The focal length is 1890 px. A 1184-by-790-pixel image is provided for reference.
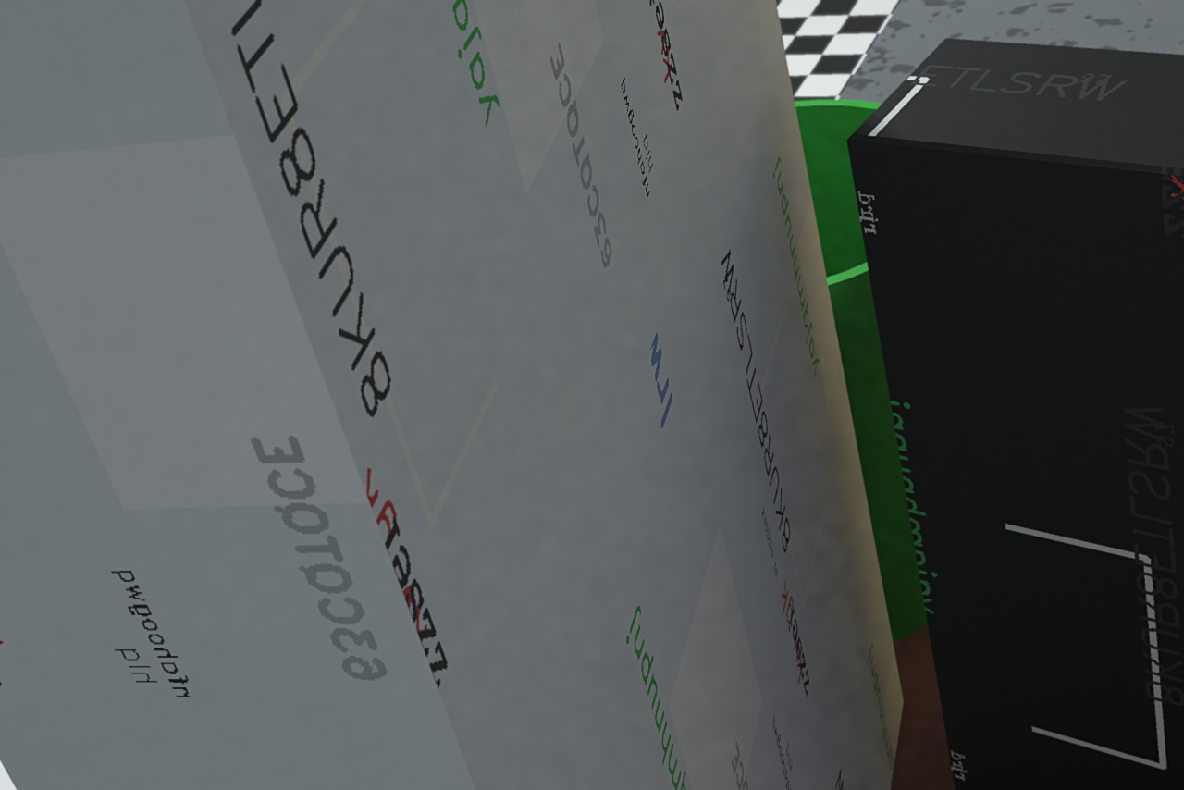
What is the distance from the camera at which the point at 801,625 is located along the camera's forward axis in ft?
1.130

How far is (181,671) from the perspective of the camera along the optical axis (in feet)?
0.639

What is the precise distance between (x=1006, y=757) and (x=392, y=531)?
0.777 feet

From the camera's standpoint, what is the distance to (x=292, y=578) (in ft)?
0.599

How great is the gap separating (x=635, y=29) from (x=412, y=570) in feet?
0.349

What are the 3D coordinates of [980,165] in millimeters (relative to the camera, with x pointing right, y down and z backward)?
(62, -37, -301)

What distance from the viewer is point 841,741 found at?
0.374 metres

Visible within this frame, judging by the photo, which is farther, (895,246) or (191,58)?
(895,246)

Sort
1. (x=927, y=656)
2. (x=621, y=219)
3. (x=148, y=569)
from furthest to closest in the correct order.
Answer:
(x=927, y=656)
(x=621, y=219)
(x=148, y=569)

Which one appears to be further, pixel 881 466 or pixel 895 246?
pixel 881 466

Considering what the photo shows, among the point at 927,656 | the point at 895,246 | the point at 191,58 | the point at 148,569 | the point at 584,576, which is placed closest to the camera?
the point at 191,58

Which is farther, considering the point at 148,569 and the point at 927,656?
the point at 927,656

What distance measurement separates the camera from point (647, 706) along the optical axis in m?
0.253

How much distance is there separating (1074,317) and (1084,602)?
6.3 cm

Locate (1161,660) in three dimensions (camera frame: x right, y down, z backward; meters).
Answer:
(0.103, 0.048, -0.342)

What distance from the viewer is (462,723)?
0.192 meters

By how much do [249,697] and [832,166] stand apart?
11.73 inches

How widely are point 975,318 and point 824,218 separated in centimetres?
15.5

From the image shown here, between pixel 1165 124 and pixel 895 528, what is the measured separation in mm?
165

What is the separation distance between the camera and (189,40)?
14.9 cm

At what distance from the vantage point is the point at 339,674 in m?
0.189

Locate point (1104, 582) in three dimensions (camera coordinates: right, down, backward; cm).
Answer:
(9.2, 3.4, -33.9)

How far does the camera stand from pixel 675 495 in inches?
10.63
